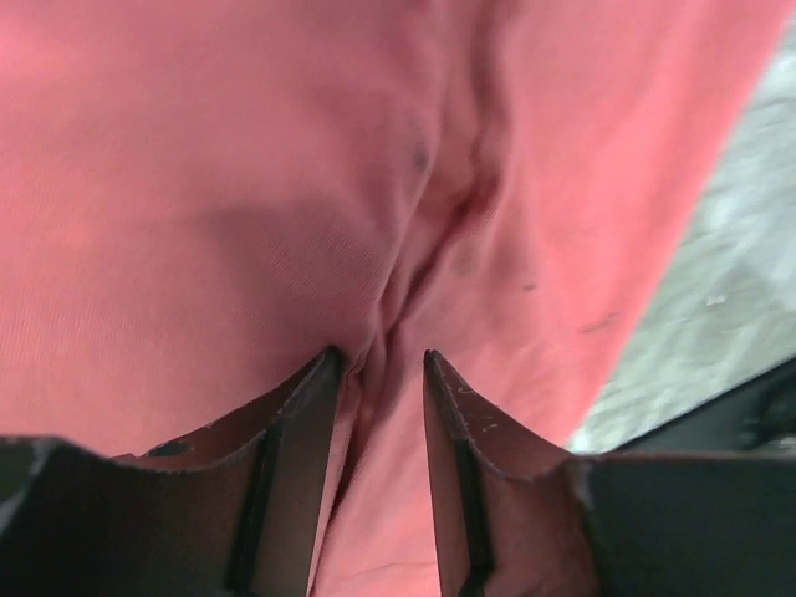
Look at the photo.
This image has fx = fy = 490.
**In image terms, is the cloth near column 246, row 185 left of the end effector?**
Yes

